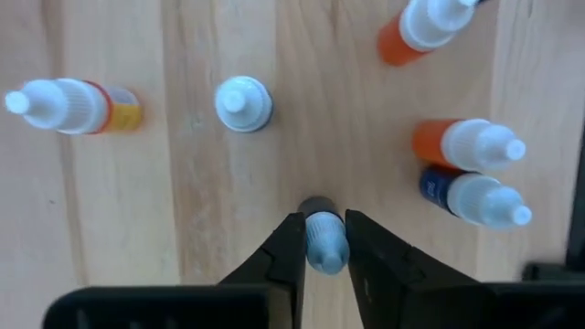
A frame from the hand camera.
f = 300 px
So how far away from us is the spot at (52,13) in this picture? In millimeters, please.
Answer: 114 mm.
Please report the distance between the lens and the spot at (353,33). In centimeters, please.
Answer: 11.6 cm.
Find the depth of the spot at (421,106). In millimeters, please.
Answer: 121 mm.
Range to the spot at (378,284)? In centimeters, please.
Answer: 7.1 cm.
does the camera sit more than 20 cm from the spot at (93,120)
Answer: No.
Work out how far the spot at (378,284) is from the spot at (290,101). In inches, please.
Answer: 3.0 in.
